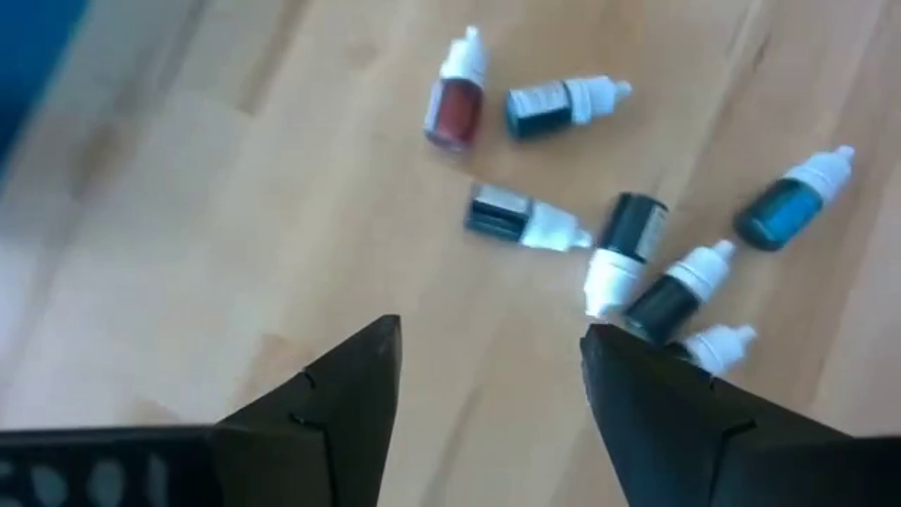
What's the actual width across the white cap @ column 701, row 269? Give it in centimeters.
1.5 centimeters or so.
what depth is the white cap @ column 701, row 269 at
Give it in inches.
6.6 inches or so.
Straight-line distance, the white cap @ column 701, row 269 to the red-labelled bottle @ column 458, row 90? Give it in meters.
About 0.114 meters apart.
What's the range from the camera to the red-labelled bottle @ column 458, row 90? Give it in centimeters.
Maybe 17.7 centimeters.
